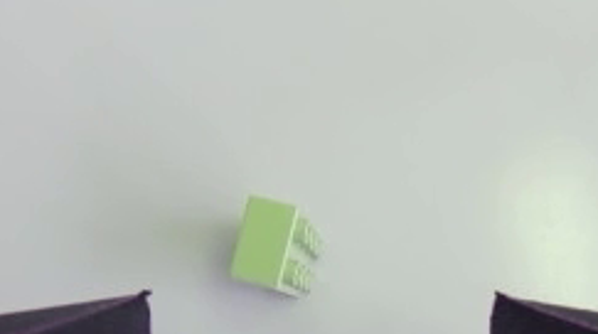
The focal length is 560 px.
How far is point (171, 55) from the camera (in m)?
0.296
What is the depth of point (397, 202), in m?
0.262
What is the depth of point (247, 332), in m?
0.251
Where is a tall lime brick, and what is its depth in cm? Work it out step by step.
Location: (276, 244)
Opposite edges: (267, 287), (288, 204)
Apparent size = sqrt((288 - 267)**2 + (287 - 204)**2) = 86 px
Physical size ~ 3.1 cm
Depth = focal length * physical size / apparent size = 560 * 3.1 / 86 = 20.2 cm
